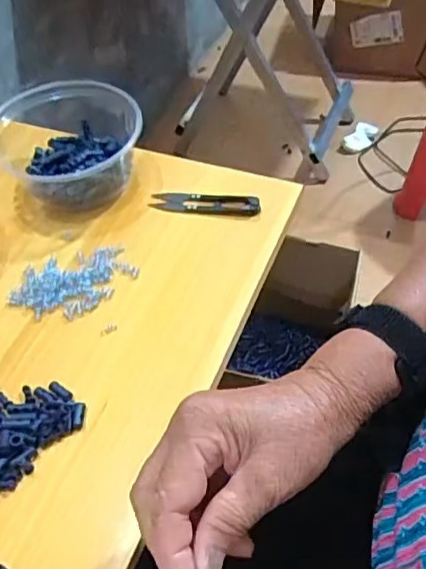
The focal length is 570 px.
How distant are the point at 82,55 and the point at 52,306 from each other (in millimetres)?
1059

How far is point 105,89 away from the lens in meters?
0.581

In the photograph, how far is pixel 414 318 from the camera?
0.309 m

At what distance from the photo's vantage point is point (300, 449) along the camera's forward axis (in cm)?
27.4

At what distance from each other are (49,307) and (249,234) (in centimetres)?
18.1

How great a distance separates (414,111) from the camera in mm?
1568

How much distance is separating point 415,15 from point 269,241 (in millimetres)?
1189

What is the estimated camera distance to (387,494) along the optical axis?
1.099 feet

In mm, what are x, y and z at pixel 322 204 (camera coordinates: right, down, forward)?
(254, -171, 1274)

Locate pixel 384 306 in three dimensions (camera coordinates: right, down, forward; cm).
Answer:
(10.1, 1.3, 31.9)

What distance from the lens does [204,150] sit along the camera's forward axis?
1390mm

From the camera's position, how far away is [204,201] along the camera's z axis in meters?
0.550

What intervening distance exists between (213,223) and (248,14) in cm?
66.9

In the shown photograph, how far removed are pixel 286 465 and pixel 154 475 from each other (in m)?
0.065

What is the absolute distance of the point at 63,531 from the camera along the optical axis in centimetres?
37.6

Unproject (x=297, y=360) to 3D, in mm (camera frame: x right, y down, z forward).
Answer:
(154, 137, 980)

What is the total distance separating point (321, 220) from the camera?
4.151 feet
